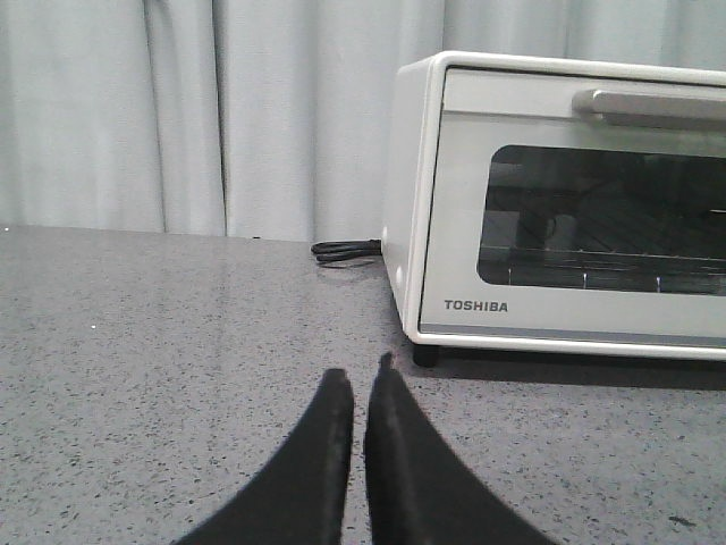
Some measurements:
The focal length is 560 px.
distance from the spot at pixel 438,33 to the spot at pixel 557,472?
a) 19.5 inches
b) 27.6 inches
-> a) 19.5 inches
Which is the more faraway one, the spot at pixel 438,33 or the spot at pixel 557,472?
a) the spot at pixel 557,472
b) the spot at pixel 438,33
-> b) the spot at pixel 438,33
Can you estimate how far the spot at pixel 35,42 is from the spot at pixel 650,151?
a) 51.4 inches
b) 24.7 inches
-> b) 24.7 inches
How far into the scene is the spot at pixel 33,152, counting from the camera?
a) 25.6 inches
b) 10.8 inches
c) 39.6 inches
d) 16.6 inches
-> a) 25.6 inches
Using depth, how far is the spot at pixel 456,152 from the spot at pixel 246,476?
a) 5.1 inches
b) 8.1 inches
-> b) 8.1 inches
